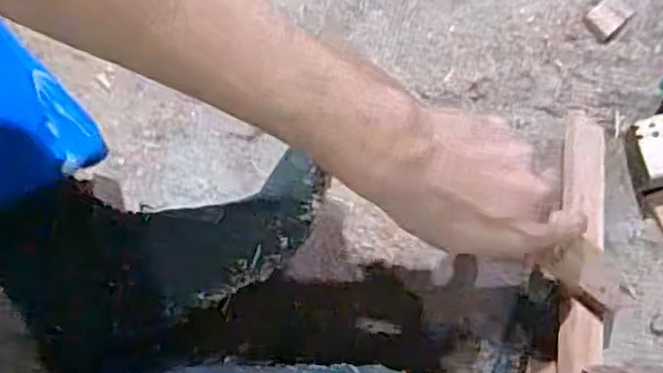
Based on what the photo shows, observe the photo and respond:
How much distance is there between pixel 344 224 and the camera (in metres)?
0.516

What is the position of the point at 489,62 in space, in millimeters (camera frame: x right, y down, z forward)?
(129, -102, 554)

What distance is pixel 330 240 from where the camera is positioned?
51.5 cm

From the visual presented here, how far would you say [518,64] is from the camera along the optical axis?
1.799 feet

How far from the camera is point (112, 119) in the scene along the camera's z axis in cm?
56.9

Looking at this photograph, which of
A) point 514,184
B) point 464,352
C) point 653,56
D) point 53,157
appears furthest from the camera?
point 653,56

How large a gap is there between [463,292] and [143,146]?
27.5 centimetres

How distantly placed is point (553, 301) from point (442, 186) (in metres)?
0.187

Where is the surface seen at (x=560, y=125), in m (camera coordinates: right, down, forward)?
(0.180, -0.048, 0.529)

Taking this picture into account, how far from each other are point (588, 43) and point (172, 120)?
342 millimetres

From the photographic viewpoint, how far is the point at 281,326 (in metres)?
0.504

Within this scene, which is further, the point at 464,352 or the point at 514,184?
the point at 464,352

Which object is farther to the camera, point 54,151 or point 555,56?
point 555,56

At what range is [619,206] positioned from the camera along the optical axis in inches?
19.63

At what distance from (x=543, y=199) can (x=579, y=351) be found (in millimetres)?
133

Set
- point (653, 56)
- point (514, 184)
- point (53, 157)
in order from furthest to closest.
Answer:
point (653, 56) → point (53, 157) → point (514, 184)

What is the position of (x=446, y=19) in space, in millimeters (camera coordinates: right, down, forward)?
(96, -140, 572)

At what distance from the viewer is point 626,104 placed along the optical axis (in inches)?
20.83

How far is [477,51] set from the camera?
0.559 meters

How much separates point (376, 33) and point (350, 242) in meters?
0.180

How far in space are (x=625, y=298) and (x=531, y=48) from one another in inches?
8.34

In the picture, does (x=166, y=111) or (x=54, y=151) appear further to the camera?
(x=166, y=111)

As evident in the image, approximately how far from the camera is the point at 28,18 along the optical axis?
31.3 centimetres
